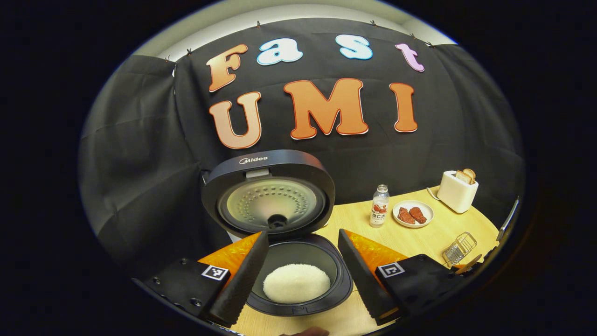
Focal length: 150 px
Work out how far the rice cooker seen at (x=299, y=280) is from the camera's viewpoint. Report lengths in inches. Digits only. 11.4
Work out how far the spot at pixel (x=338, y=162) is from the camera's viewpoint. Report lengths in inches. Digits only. 25.9
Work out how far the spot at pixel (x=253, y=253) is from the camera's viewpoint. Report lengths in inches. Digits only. 3.9
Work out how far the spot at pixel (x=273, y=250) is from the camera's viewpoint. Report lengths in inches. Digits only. 12.6
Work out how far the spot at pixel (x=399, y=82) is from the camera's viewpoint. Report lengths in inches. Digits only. 19.1
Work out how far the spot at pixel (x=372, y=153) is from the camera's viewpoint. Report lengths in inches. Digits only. 24.5
